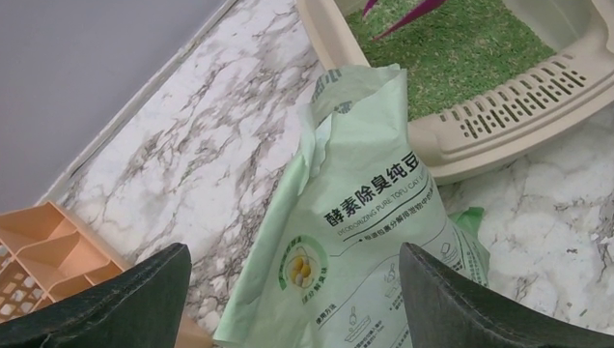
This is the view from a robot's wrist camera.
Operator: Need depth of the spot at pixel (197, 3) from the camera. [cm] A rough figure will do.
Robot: 72
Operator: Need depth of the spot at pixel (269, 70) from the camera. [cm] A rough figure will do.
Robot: 64
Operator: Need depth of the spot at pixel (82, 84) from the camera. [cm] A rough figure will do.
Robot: 64
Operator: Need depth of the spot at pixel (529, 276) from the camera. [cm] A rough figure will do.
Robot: 40
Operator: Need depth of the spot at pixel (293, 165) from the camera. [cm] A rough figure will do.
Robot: 27
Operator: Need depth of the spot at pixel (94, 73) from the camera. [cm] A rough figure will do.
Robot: 65
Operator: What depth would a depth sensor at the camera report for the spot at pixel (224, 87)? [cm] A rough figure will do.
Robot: 65
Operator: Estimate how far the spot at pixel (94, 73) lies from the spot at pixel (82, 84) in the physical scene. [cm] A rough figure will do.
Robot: 2
